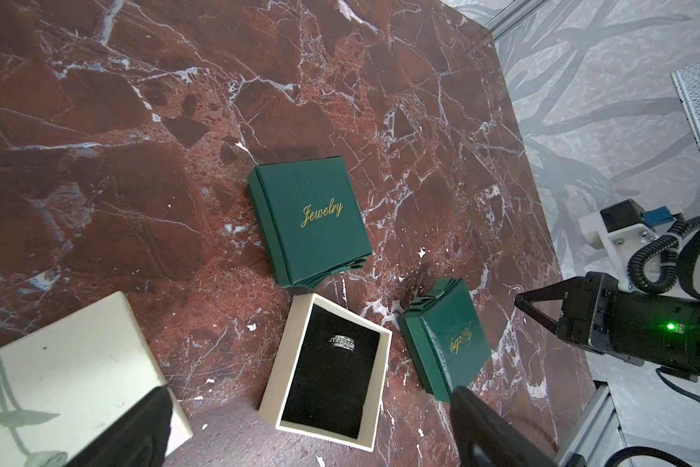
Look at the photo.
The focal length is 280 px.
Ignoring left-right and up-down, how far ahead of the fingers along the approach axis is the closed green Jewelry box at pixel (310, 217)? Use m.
0.137m.

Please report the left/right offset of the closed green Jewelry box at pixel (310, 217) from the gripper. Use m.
0.002m to the left.

